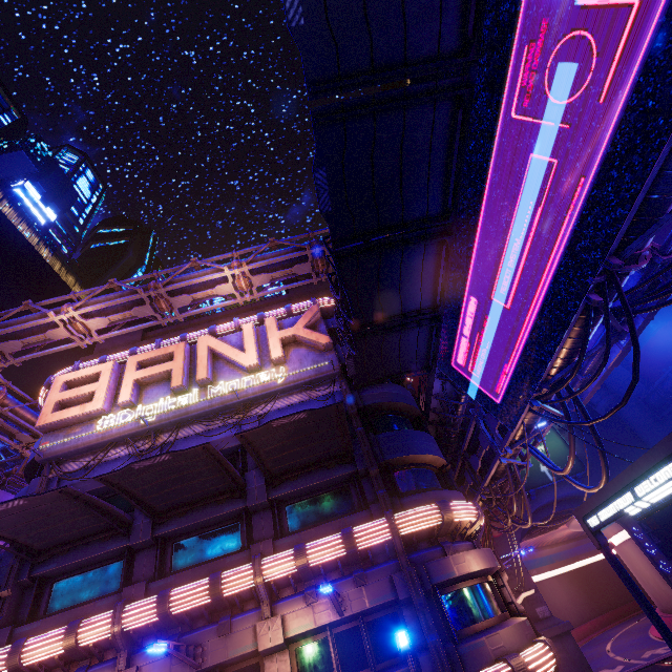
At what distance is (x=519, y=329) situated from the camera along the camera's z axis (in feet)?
35.9

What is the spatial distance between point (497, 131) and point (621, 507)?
31.9 ft

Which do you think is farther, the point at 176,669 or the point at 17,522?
the point at 17,522

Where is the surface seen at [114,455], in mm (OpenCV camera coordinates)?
(-11039, 5952, 16781)

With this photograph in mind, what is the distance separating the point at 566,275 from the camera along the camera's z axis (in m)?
8.73

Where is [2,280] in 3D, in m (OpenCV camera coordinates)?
(-59.31, -9.81, 59.78)

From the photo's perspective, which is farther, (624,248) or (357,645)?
(357,645)

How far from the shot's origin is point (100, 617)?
11.8 meters

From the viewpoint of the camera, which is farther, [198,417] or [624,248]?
[198,417]

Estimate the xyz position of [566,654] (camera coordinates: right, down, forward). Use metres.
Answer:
(17.12, 23.67, 24.95)

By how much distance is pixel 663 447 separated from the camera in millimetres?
6594

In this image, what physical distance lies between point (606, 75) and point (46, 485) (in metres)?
24.6

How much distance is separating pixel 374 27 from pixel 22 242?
84.2 meters

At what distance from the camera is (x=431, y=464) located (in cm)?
1648

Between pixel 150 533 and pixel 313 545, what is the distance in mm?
7197

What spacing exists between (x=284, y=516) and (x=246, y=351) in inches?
332

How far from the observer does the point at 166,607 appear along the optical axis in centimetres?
1170

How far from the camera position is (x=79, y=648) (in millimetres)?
11484

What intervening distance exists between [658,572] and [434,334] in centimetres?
3950

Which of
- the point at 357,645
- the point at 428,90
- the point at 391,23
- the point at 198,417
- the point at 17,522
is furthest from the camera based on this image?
the point at 198,417

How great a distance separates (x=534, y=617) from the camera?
2684 centimetres

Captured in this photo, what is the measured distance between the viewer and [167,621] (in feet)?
38.6

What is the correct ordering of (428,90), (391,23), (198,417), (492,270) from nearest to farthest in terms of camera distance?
(391,23) < (428,90) < (492,270) < (198,417)
